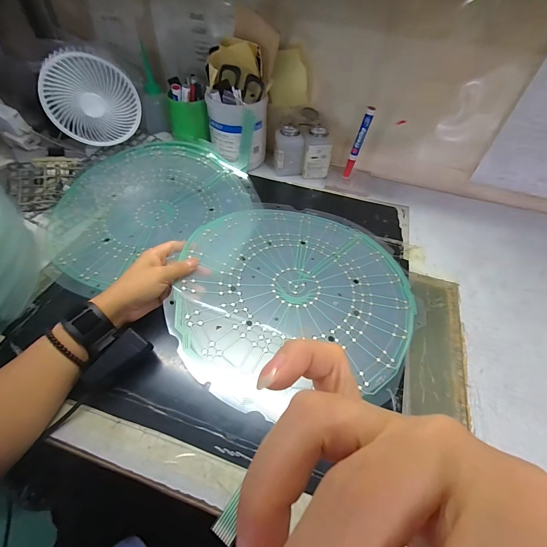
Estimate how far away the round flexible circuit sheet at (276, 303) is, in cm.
43.3
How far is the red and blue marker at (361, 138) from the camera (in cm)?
57.2
